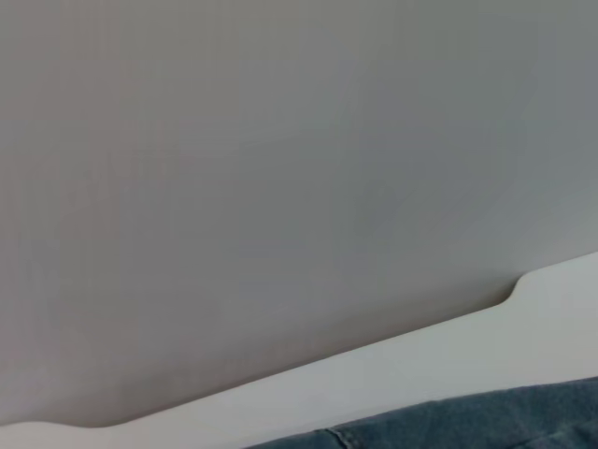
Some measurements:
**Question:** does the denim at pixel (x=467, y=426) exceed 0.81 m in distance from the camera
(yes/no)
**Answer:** No.

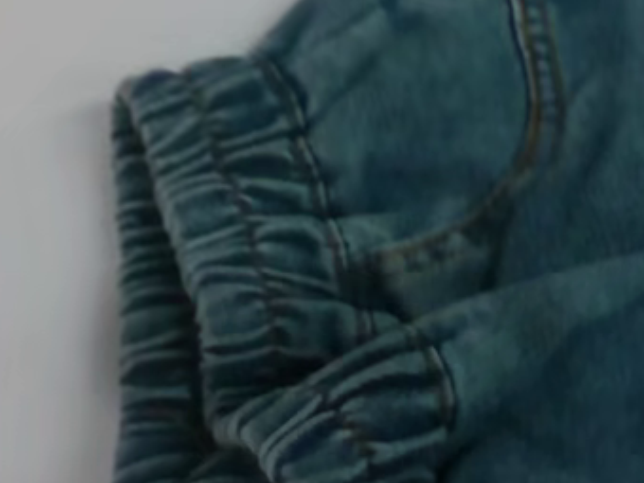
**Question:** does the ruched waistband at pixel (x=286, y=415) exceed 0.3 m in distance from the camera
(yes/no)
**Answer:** No.

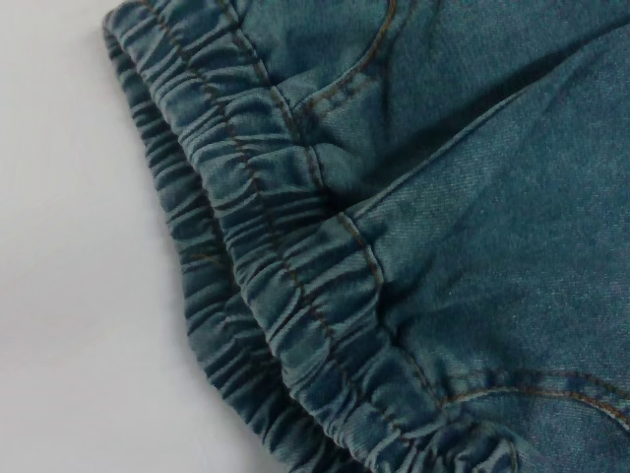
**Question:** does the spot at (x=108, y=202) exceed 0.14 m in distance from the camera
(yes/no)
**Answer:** Yes.

